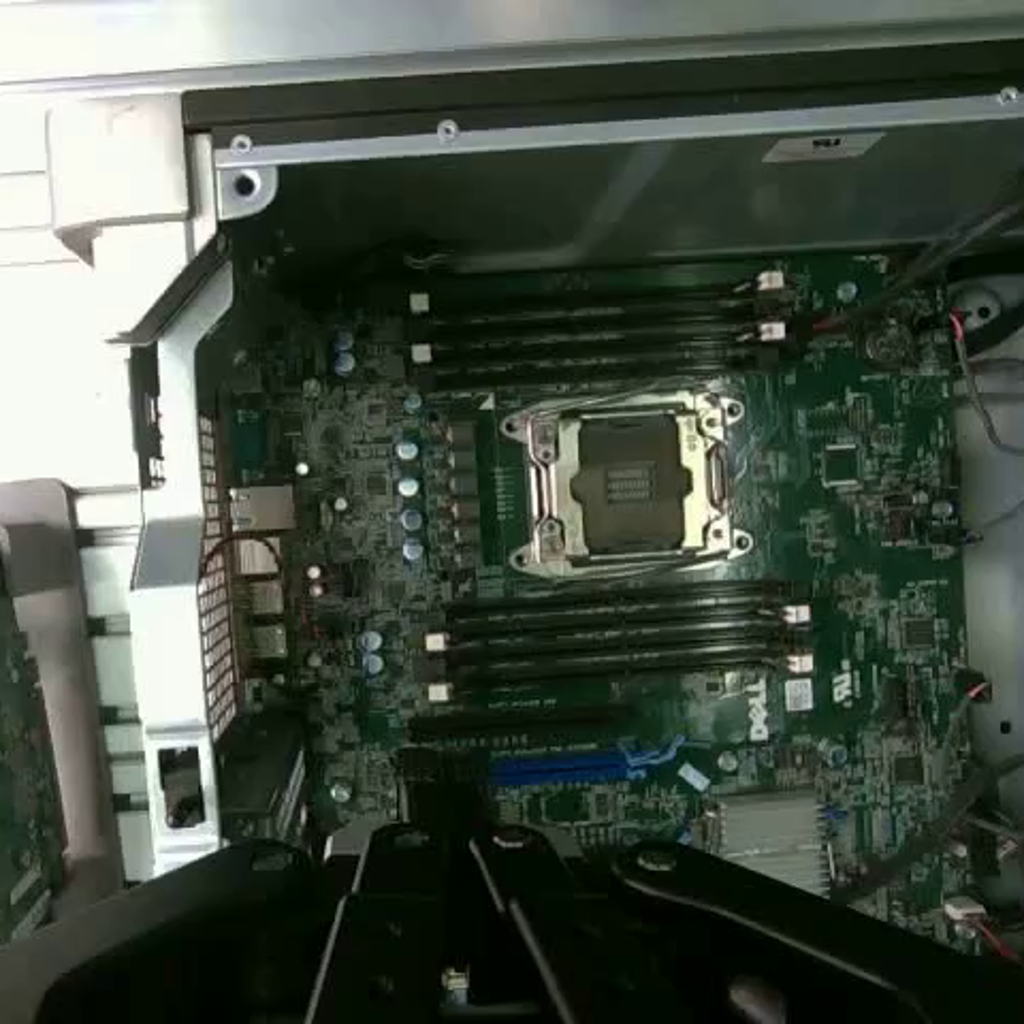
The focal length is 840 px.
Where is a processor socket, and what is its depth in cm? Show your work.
Location: (628, 468)
Edge pixels: (529, 491), (725, 478)
Size in pixels = √((725 − 529)² + (491 − 478)²) = 196 px
Physical size ≈ 8.3 cm
Depth = focal length × physical size / size in pixels = 840 × 8.3 / 196 = 35.6 cm
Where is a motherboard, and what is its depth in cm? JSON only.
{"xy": [609, 534], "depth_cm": 35.5}
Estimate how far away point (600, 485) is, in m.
0.355
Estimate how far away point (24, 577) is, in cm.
36.8
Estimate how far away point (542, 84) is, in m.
0.209
